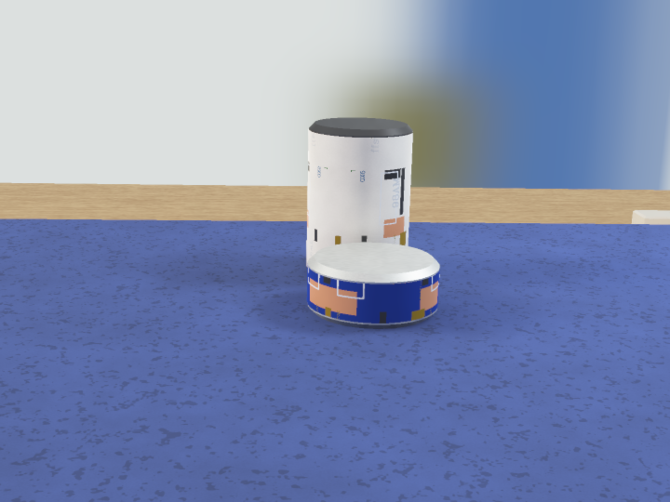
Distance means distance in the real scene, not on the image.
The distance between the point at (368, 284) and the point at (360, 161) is 11 cm.
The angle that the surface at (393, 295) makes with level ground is 90°.
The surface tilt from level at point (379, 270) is 2°.
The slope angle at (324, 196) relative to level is 90°.
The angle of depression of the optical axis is 15°.
